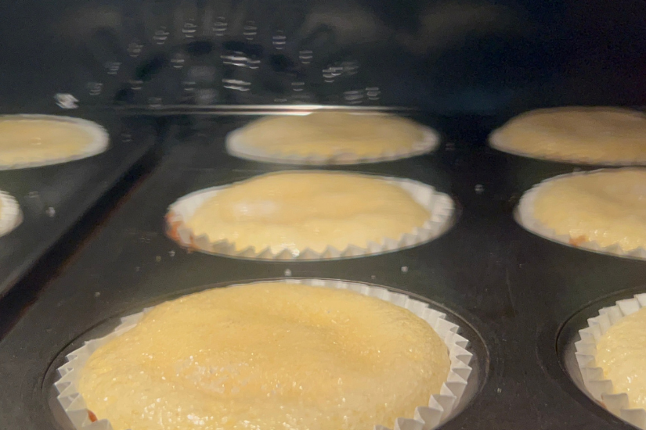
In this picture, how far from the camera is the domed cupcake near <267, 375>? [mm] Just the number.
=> 157
